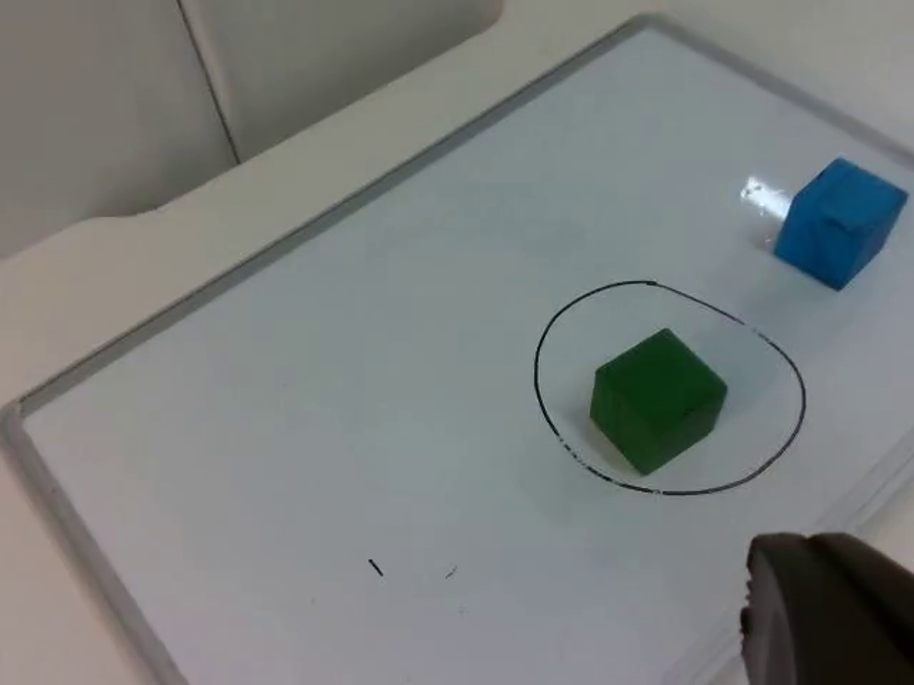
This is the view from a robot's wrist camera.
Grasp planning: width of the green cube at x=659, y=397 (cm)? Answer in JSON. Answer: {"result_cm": 6.9}
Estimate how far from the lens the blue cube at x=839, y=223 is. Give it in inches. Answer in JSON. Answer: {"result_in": 20.6}
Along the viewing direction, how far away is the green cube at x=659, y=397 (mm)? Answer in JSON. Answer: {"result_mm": 456}
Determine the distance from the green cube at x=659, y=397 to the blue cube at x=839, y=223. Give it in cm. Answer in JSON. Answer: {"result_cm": 17.0}
